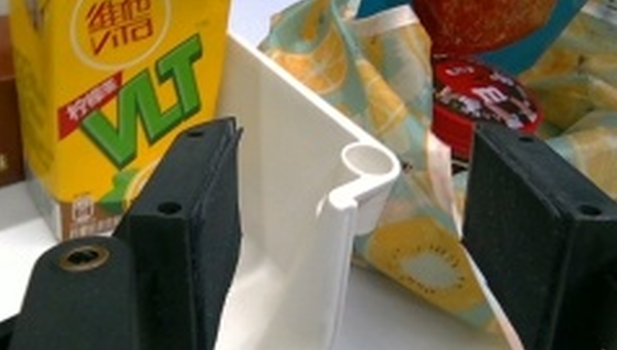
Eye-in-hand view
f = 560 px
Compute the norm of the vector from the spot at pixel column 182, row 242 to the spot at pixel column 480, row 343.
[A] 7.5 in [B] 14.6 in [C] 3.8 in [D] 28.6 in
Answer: A
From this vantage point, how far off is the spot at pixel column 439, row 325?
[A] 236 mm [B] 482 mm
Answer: A
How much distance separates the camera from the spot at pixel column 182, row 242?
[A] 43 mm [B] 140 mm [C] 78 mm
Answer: C
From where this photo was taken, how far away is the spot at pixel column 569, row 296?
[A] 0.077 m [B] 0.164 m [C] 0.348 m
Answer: A
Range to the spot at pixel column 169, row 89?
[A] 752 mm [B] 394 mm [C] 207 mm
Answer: C
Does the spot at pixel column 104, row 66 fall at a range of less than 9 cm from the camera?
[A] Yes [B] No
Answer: B
